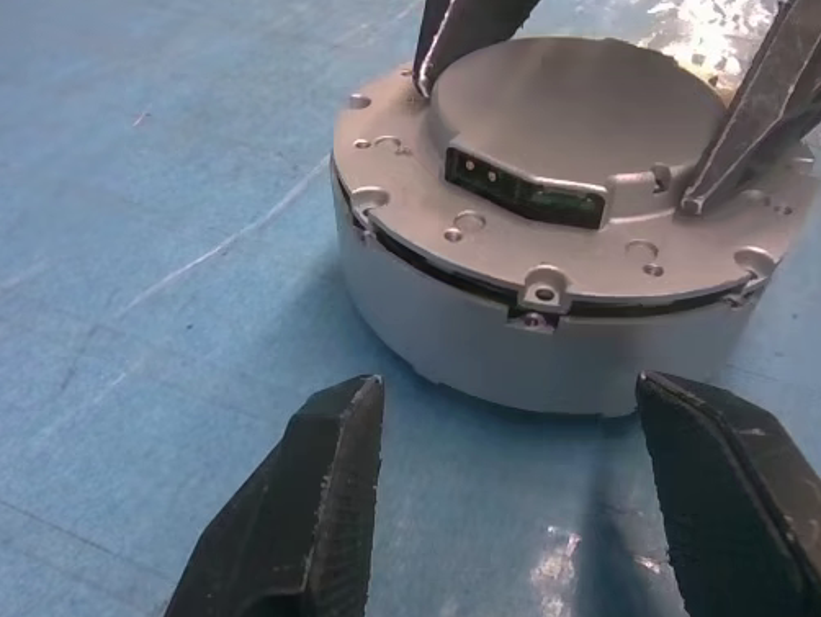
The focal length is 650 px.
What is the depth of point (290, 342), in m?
0.136
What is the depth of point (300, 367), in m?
0.131
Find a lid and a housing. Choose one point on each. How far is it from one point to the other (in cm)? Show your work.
Lid: pixel (584, 92), depth ≈ 11.7 cm
Housing: pixel (551, 341), depth ≈ 10.1 cm
Gap across the image ≈ 4.6 cm
Depth gap = 11.7 − 10.1 = 1.6 cm
Total distance = √(gap across the image² + depth gap²) = √(4.6² + 1.6²) = 4.9 cm
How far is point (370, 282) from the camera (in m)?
0.116
